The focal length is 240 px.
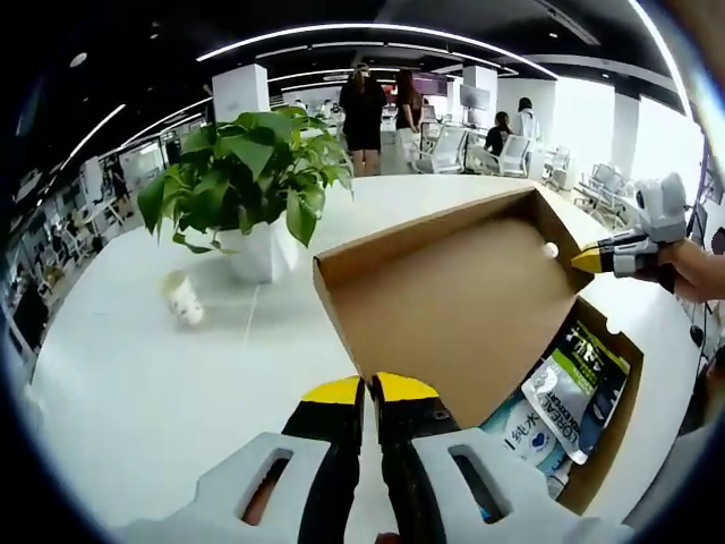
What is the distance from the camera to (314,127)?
353mm

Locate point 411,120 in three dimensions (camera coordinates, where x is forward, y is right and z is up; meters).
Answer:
(2.250, 0.447, 1.652)

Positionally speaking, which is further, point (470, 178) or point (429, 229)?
point (470, 178)

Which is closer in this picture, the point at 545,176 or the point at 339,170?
the point at 339,170

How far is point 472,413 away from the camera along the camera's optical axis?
0.140 meters

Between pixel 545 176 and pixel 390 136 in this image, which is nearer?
pixel 390 136

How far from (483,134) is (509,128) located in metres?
0.771

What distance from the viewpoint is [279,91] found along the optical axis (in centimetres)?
441.6

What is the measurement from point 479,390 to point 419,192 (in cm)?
69.4

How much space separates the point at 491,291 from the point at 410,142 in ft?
8.780

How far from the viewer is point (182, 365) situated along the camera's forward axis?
0.863 ft

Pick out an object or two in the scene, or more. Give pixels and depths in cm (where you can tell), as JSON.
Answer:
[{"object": "paper cup", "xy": [184, 302], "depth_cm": 29.7}, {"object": "potted green plant", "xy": [244, 181], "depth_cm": 26.9}, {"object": "brown cardboard shoe box", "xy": [617, 418]}]

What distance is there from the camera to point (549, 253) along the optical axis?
244 millimetres

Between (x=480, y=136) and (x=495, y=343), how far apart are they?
412.2cm

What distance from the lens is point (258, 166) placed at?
20.6 centimetres

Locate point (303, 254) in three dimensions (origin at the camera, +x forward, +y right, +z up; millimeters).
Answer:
(482, -141, 33)

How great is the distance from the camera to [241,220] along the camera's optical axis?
293 mm

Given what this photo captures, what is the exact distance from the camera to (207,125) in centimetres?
24.2
